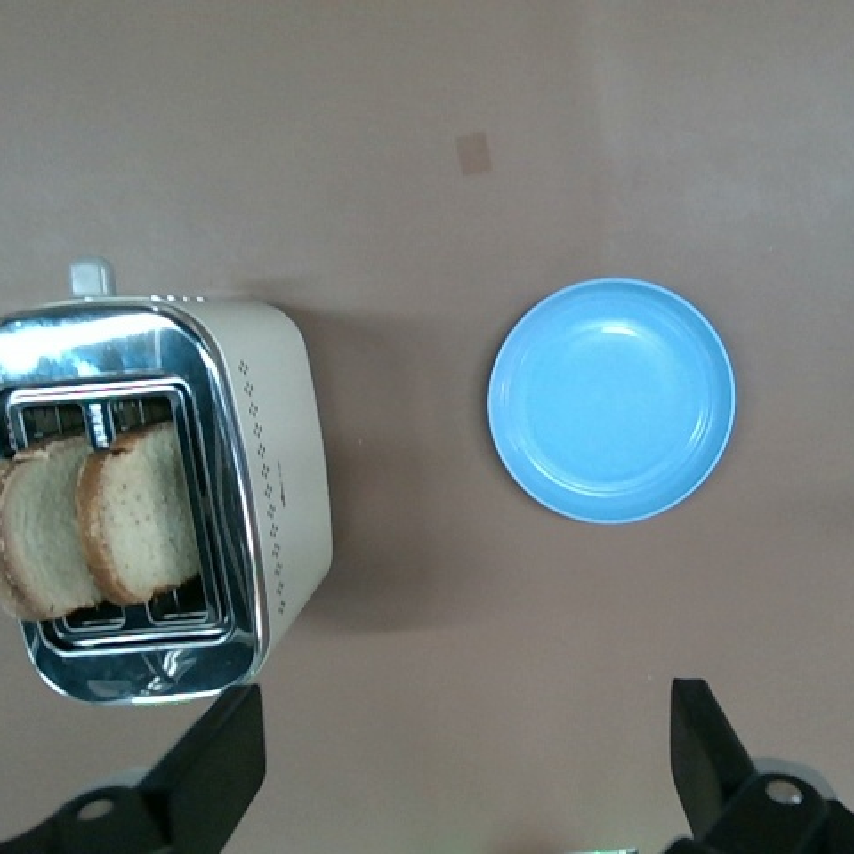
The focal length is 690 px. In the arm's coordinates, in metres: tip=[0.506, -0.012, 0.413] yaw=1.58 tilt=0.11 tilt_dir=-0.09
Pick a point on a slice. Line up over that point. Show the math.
Slice: at (136, 516)
Spot straight below the gripper: (506, 413)
Error right in the image: about -0.208 m
Error up in the image: about -0.025 m
Image right, in the arm's axes = (cos(yaw), sin(yaw)) = (cos(1.58), sin(1.58)) = (-0.009, 1.000)
Image up, in the arm's axes = (-sin(yaw), cos(yaw)) = (-1.000, -0.009)
Move = error right * image right + error up * image up = -0.208 * (-0.009, 1.000) + (-0.025) * (-1.000, -0.009) = (0.027, -0.208) m
Target = tip + move = (0.506, -0.012) + (0.027, -0.208) = (0.533, -0.220) m
Length of the move = sqrt(0.027^2 + (-0.208)^2) = 0.210 m
Lined up already (within 0.02 m)? 0.210 >= 0.02, so no
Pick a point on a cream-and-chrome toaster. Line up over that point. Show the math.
Cream-and-chrome toaster: at (100, 363)
Spot straight below the gripper: (506, 413)
Error right in the image: about -0.225 m
Error up in the image: about 0.061 m
Image right, in the arm's axes = (cos(yaw), sin(yaw)) = (cos(1.58), sin(1.58)) = (-0.009, 1.000)
Image up, in the arm's axes = (-sin(yaw), cos(yaw)) = (-1.000, -0.009)
Move = error right * image right + error up * image up = -0.225 * (-0.009, 1.000) + 0.061 * (-1.000, -0.009) = (-0.059, -0.226) m
Target = tip + move = (0.506, -0.012) + (-0.059, -0.226) = (0.447, -0.238) m
Length of the move = sqrt((-0.059)^2 + (-0.226)^2) = 0.234 m
Lined up already (within 0.02 m)? 0.234 >= 0.02, so no
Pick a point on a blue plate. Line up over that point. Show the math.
Blue plate: at (612, 378)
Spot straight below the gripper: (506, 413)
Error right in the image: about 0.087 m
Error up in the image: about 0.025 m
Image right, in the arm's axes = (cos(yaw), sin(yaw)) = (cos(1.58), sin(1.58)) = (-0.009, 1.000)
Image up, in the arm's axes = (-sin(yaw), cos(yaw)) = (-1.000, -0.009)
Move = error right * image right + error up * image up = 0.087 * (-0.009, 1.000) + 0.025 * (-1.000, -0.009) = (-0.026, 0.087) m
Target = tip + move = (0.506, -0.012) + (-0.026, 0.087) = (0.480, 0.075) m
Length of the move = sqrt((-0.026)^2 + 0.087^2) = 0.091 m
Lined up already (within 0.02 m)? 0.091 >= 0.02, so no
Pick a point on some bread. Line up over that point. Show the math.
Bread: at (24, 523)
Spot straight below the gripper: (506, 413)
Error right in the image: about -0.260 m
Error up in the image: about -0.023 m
Image right, in the arm's axes = (cos(yaw), sin(yaw)) = (cos(1.58), sin(1.58)) = (-0.009, 1.000)
Image up, in the arm's axes = (-sin(yaw), cos(yaw)) = (-1.000, -0.009)
Move = error right * image right + error up * image up = -0.260 * (-0.009, 1.000) + (-0.023) * (-1.000, -0.009) = (0.025, -0.260) m
Target = tip + move = (0.506, -0.012) + (0.025, -0.260) = (0.531, -0.272) m
Length of the move = sqrt(0.025^2 + (-0.260)^2) = 0.261 m
Lined up already (within 0.02 m)? 0.261 >= 0.02, so no
